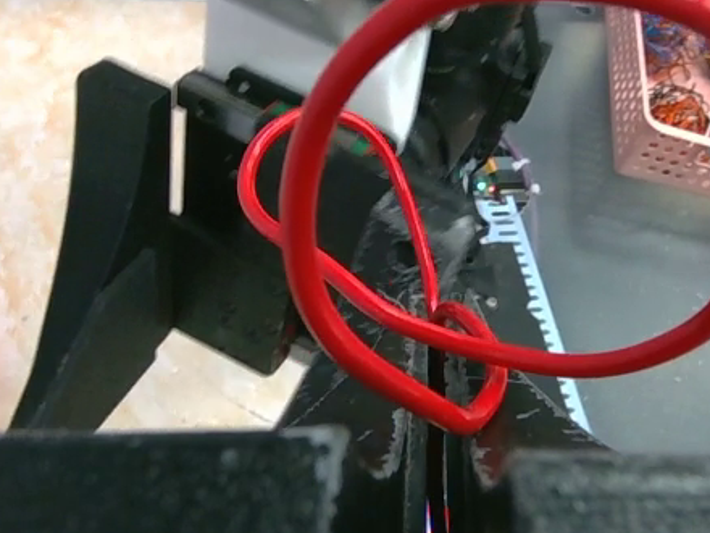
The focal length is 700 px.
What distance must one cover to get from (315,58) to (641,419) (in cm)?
46.5

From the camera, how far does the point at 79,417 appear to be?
207mm

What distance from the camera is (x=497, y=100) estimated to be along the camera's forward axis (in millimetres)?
296

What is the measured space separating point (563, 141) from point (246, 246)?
543mm

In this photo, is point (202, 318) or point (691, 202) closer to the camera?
point (202, 318)

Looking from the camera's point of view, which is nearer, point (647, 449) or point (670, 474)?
point (670, 474)

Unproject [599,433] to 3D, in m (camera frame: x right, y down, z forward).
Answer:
(0.188, 0.128, 0.525)

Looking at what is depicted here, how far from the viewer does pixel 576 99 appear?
714 mm

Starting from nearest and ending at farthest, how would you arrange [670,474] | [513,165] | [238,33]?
1. [670,474]
2. [238,33]
3. [513,165]

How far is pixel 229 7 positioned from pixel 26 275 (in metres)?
0.414

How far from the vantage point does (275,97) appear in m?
0.185

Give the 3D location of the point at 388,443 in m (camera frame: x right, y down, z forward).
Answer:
(0.004, 0.019, 0.075)

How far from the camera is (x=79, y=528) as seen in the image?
35mm

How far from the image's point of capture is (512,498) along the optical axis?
0.035 m

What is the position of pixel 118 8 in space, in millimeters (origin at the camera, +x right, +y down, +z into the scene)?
(-224, -246, 679)

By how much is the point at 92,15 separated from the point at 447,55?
542mm

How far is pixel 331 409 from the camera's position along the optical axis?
8.9cm

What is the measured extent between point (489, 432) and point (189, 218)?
0.498ft

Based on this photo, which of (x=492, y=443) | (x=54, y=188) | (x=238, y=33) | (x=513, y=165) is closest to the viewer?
(x=492, y=443)

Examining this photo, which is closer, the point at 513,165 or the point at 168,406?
the point at 168,406

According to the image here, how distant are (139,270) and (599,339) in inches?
17.80

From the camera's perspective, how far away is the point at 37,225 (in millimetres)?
551

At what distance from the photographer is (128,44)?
0.656 m
